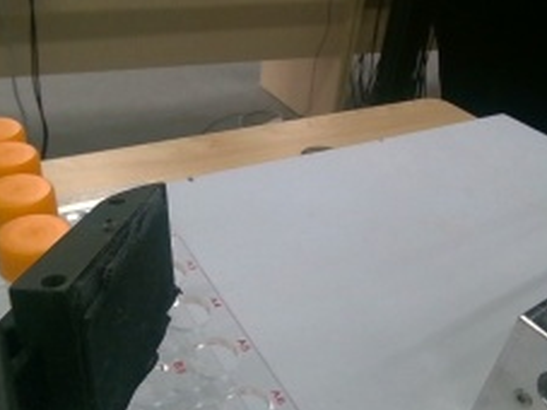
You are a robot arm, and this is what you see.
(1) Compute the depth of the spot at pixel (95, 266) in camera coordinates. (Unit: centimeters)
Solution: 7.2
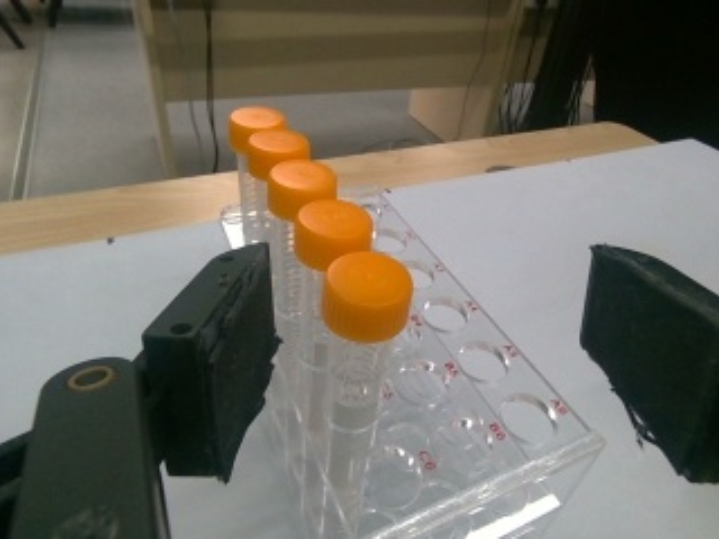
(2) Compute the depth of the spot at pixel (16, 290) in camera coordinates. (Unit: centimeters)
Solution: 27.2
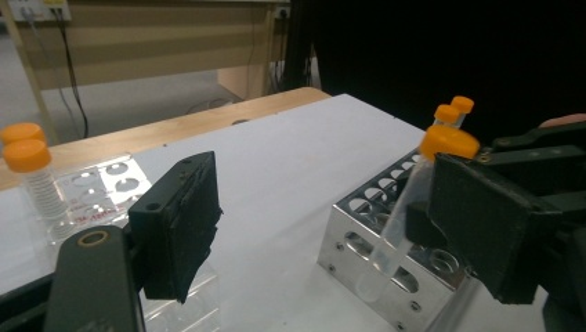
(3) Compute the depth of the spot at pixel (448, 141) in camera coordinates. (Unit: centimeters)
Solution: 12.4
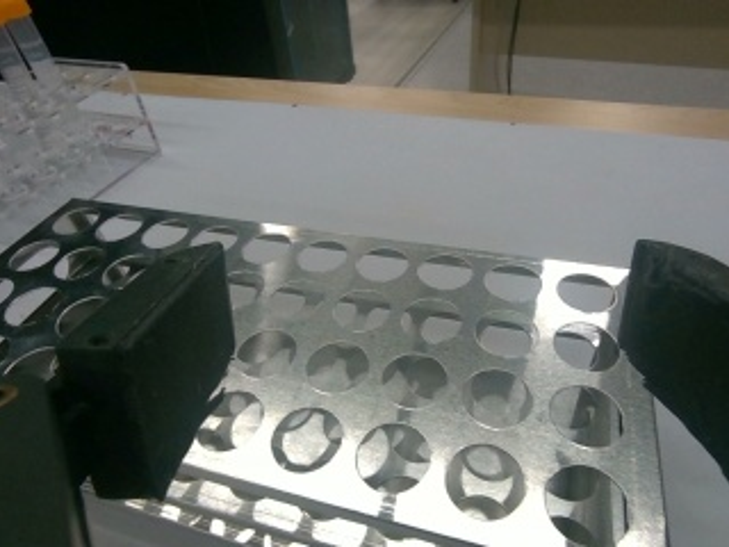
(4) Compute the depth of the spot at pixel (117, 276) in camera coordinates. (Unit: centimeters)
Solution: 19.5
